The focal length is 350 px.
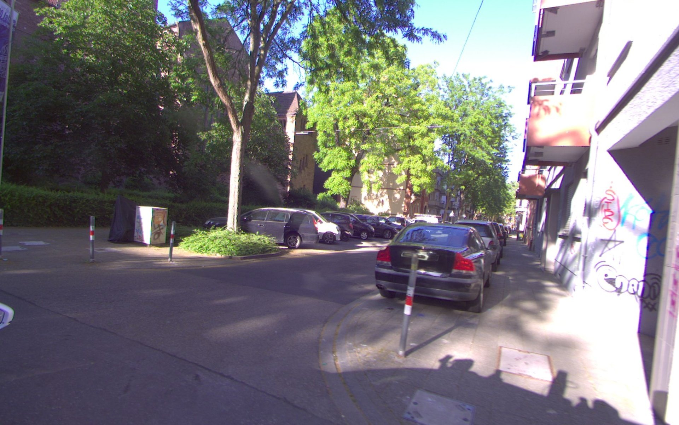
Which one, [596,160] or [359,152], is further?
[359,152]

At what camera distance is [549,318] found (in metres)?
5.74

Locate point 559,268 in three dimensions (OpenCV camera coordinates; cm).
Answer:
(653, 135, 1044)

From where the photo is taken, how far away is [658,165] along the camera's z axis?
5.21 meters

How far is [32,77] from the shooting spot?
14.4 m

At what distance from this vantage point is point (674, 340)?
9.53 ft

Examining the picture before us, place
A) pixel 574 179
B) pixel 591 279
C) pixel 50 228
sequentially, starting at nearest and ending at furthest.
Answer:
pixel 591 279, pixel 574 179, pixel 50 228

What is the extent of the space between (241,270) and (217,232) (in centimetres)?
355

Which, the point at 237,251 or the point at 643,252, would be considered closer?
the point at 643,252

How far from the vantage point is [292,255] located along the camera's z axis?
1224cm

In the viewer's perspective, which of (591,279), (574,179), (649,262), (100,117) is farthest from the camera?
(100,117)

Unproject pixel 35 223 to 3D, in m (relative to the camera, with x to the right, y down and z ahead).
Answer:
(-9.72, 0.04, 11.12)

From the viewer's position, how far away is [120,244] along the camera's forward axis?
997cm

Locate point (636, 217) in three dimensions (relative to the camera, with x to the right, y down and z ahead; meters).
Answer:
(4.61, -0.07, 5.45)

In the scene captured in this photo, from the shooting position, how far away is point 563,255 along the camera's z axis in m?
9.72

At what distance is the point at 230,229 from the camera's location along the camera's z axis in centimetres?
1171

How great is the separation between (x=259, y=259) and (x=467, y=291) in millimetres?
6934

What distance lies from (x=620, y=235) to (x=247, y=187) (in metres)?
22.1

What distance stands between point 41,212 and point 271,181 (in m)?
14.9

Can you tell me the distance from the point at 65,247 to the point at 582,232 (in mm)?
12332

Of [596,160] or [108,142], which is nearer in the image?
[596,160]

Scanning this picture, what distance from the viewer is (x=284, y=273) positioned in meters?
8.44

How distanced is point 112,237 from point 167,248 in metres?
1.50
